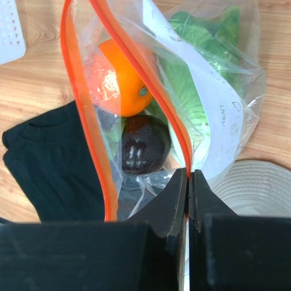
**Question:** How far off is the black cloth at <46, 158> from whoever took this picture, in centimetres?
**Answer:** approx. 47.4 centimetres

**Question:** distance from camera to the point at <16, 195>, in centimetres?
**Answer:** approx. 56.5 centimetres

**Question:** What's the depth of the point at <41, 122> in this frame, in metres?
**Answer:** approx. 0.465 metres

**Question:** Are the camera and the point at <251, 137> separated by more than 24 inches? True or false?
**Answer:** false

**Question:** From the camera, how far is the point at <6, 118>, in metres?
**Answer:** approx. 0.510 metres

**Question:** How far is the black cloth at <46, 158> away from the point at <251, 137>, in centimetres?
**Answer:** approx. 34.0 centimetres

